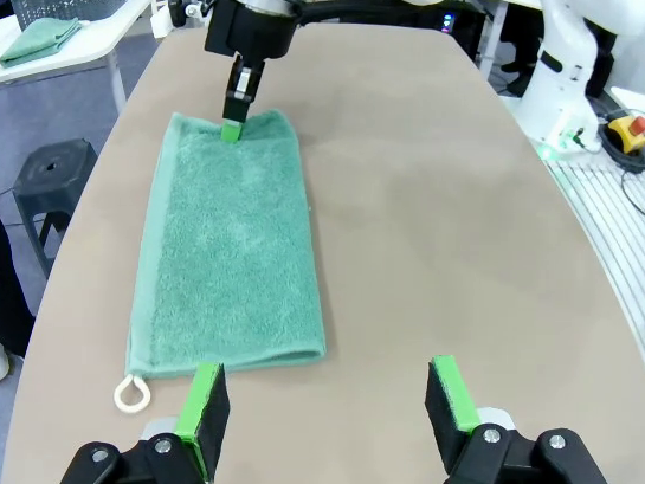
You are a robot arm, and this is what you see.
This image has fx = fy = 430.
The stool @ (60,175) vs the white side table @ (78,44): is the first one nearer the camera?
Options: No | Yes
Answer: No
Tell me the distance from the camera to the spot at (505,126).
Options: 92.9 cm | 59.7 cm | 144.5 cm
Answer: 59.7 cm
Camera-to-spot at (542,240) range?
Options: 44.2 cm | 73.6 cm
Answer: 44.2 cm
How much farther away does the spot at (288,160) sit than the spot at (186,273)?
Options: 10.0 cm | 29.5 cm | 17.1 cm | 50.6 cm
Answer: 10.0 cm
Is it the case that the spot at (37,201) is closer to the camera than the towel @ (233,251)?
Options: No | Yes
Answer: No
